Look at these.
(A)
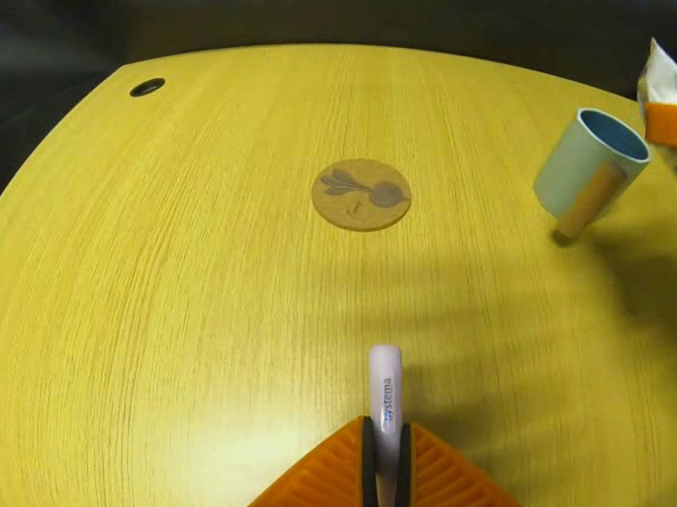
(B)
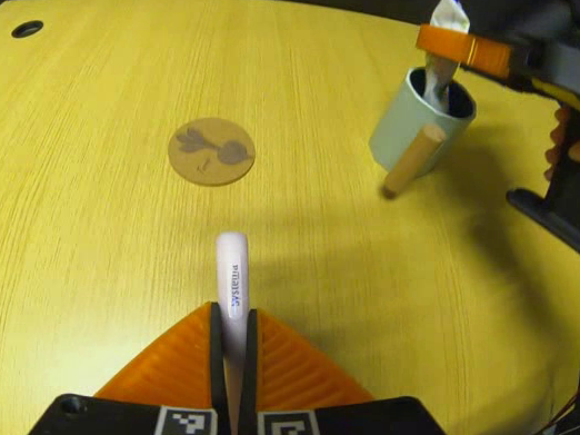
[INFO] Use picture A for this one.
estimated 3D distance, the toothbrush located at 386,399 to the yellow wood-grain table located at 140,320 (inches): 7
